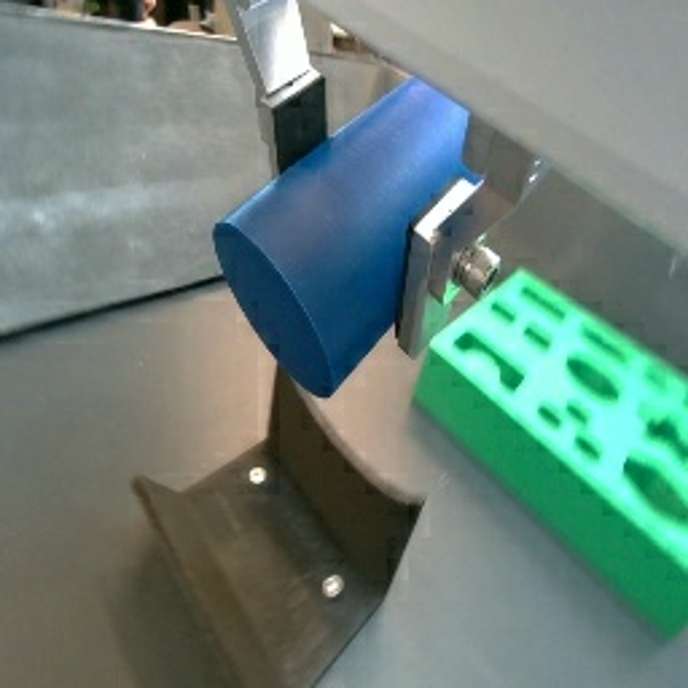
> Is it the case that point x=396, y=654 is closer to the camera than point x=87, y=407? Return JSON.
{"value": true}
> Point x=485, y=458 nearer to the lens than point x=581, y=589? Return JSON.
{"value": false}
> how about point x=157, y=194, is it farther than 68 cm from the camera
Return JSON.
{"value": false}
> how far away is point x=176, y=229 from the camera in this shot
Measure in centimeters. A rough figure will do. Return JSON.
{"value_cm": 42}
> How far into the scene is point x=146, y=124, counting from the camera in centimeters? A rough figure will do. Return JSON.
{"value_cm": 41}
